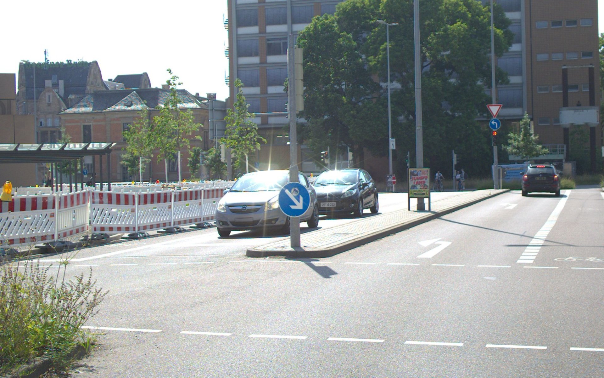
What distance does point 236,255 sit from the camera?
19184 mm

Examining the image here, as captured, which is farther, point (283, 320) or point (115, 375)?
point (283, 320)

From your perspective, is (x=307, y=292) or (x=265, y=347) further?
(x=307, y=292)

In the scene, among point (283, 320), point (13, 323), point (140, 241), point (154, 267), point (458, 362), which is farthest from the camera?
point (140, 241)

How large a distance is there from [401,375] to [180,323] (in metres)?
3.22

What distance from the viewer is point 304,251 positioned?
59.0 feet

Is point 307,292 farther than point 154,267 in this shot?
No

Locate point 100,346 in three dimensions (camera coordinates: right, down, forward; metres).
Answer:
(-1.67, 1.35, 9.06)

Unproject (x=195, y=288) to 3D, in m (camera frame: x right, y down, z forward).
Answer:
(-1.32, 1.30, 13.65)

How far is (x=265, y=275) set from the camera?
1523 centimetres

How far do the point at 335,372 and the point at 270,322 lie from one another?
2.58m

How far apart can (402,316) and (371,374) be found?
319 cm

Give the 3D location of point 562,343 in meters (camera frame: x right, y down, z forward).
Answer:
(2.29, 1.37, 9.40)

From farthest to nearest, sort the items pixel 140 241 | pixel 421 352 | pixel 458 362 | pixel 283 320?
pixel 140 241
pixel 283 320
pixel 421 352
pixel 458 362

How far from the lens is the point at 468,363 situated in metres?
8.52

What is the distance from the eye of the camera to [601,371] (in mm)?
8154

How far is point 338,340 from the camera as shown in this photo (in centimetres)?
959

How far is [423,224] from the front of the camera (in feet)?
86.5

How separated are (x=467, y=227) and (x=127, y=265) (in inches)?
421

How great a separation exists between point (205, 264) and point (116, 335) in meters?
7.70

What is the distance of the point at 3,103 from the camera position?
205 feet

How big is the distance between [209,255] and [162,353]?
10594 millimetres

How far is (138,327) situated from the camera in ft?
33.6
